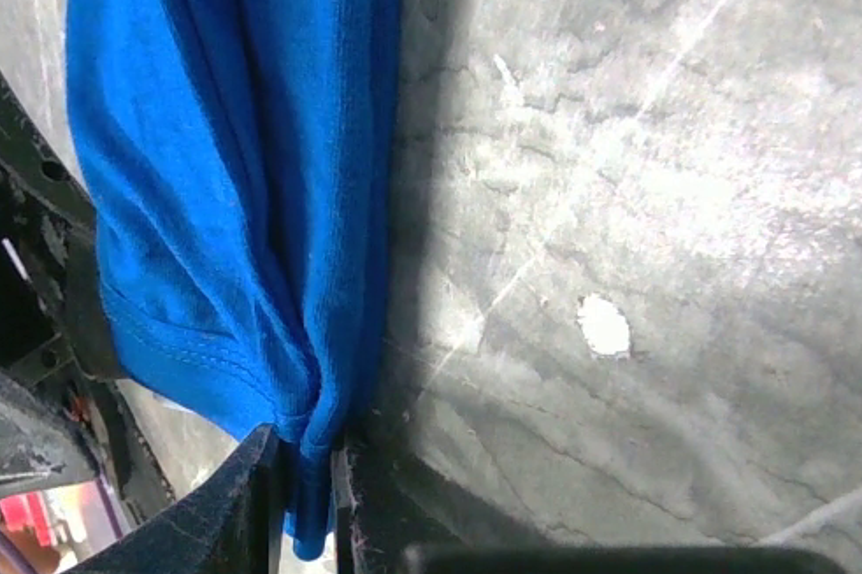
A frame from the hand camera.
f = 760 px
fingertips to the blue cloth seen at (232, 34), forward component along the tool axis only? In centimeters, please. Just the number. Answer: 3.4
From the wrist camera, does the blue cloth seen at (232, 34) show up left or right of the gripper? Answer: left
